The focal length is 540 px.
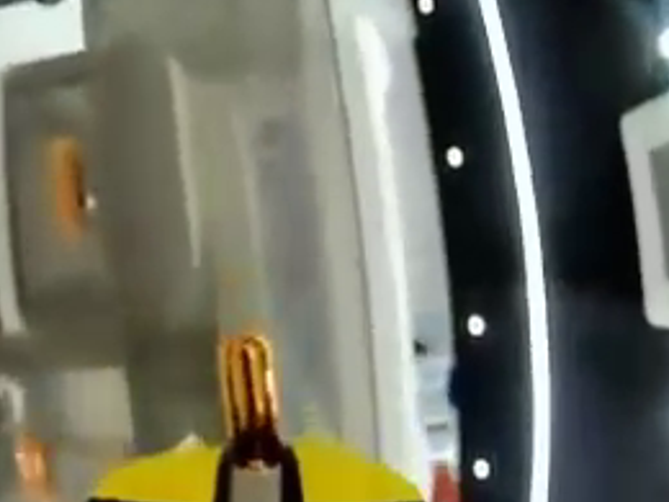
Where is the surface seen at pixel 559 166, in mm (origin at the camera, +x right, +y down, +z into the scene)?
(1379, -483, 3099)

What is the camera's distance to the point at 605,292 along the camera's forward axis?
2857mm

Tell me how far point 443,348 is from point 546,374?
5.641 ft

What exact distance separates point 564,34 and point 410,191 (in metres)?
2.476

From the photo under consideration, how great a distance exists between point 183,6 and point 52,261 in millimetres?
117

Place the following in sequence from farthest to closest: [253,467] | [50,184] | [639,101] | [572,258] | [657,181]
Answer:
[572,258], [639,101], [657,181], [50,184], [253,467]

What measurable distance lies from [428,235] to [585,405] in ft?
7.850

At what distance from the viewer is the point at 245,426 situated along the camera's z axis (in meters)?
0.122

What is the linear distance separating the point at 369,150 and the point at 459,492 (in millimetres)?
5539

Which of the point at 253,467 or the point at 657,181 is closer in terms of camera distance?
the point at 253,467

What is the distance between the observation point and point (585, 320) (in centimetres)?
309.2

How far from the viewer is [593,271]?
2.960 m

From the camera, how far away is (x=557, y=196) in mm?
3194

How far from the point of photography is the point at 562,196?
3141 mm

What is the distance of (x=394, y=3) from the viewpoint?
15.683 feet

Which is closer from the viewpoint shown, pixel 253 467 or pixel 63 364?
pixel 253 467

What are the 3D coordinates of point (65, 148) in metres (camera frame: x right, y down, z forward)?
(-0.104, -0.039, 0.192)

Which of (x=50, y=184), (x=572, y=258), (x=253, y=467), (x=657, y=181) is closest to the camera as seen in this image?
(x=253, y=467)

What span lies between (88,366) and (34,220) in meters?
0.062

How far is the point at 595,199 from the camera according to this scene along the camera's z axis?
2.818m

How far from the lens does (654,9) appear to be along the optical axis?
199.4cm

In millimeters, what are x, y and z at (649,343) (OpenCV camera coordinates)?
(1663, 518, 2506)

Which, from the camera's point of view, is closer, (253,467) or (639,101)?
(253,467)
